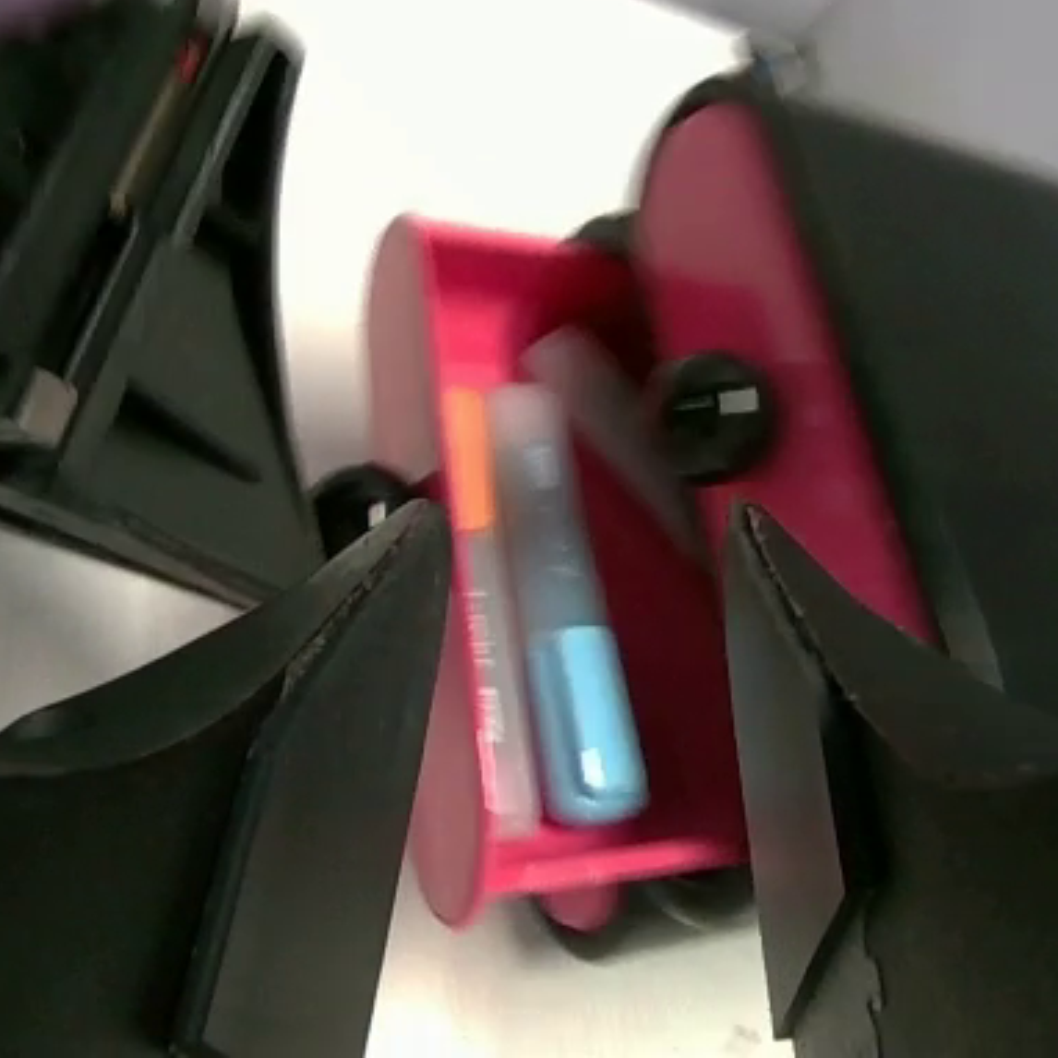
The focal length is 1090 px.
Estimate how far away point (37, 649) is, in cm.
29.0
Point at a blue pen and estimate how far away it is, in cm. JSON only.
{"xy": [594, 774], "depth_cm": 25.6}
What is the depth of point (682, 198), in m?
0.283
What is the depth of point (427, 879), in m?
0.233
